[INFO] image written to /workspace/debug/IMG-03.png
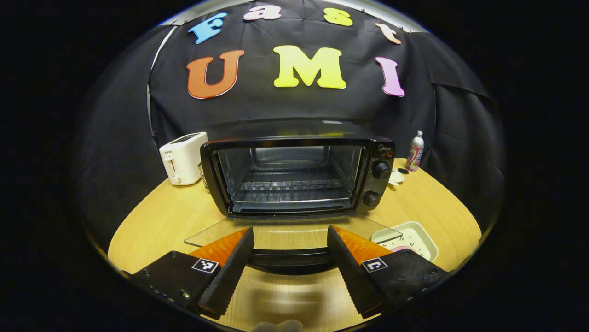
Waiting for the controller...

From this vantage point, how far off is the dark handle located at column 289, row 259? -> approximately 116 mm
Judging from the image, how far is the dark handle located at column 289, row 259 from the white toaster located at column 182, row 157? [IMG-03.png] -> approximately 416 mm
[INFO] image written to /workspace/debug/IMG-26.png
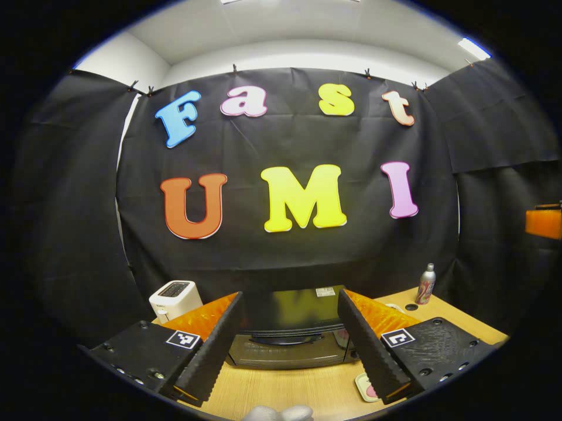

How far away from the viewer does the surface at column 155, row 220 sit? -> approximately 662 mm
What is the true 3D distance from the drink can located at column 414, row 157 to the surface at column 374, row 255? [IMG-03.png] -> approximately 530 mm
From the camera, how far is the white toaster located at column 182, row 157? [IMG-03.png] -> approximately 341 mm
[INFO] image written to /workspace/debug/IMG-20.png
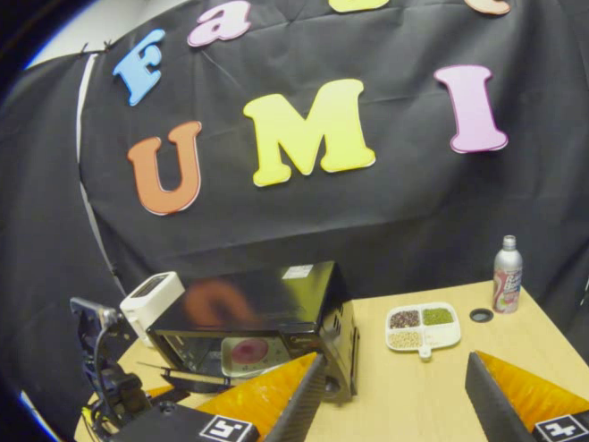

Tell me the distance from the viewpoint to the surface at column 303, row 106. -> approximately 782 mm
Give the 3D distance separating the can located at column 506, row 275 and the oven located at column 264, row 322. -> approximately 492 mm
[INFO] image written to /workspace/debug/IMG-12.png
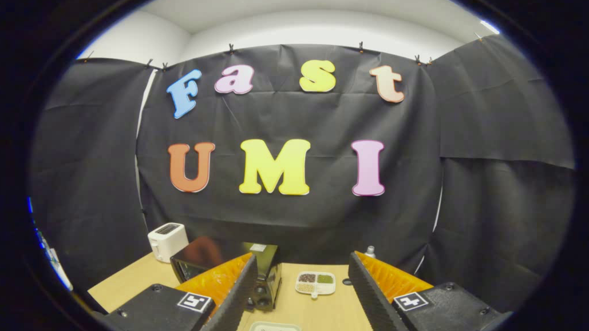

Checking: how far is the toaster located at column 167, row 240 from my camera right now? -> approximately 654 mm
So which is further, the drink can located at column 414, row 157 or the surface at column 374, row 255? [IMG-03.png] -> the drink can located at column 414, row 157
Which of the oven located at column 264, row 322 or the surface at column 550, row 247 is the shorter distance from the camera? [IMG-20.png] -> the oven located at column 264, row 322
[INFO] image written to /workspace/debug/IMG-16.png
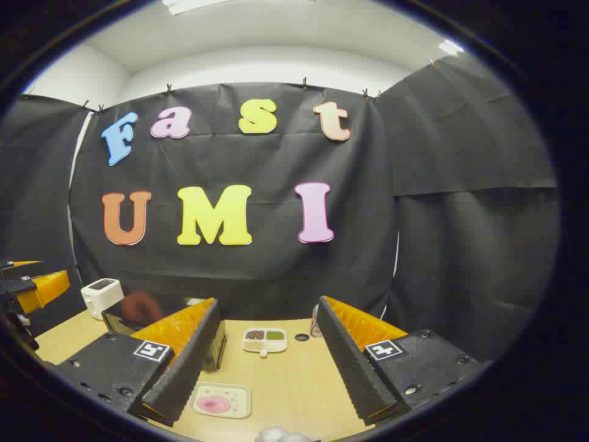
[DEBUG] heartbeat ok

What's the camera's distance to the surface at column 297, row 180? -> approximately 927 mm
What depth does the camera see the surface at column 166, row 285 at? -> approximately 773 mm
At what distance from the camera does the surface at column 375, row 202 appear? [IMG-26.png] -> approximately 714 mm
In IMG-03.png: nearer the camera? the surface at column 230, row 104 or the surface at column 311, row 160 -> the surface at column 311, row 160
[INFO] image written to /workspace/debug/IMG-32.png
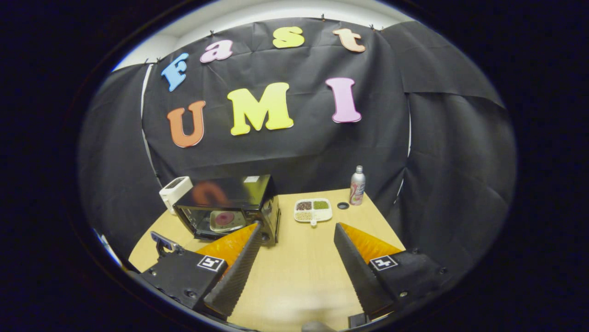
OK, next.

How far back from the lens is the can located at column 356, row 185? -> approximately 595 mm
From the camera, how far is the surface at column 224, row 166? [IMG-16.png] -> approximately 882 mm
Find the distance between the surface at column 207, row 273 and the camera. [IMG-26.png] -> approximately 666 mm
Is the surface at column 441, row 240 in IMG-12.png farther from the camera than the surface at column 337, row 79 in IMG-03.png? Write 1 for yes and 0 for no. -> 1
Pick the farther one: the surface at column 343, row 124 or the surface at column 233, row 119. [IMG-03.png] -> the surface at column 233, row 119
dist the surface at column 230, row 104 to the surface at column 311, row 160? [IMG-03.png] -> approximately 449 mm
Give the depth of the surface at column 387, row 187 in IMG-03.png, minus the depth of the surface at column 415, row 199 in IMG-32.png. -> -315 mm
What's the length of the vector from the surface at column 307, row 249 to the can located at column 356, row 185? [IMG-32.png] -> approximately 358 mm
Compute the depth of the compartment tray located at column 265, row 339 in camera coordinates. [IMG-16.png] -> approximately 596 mm
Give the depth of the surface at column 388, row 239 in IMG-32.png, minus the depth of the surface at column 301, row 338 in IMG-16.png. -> -244 mm
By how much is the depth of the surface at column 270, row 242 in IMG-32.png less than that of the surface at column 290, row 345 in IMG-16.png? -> 143 mm
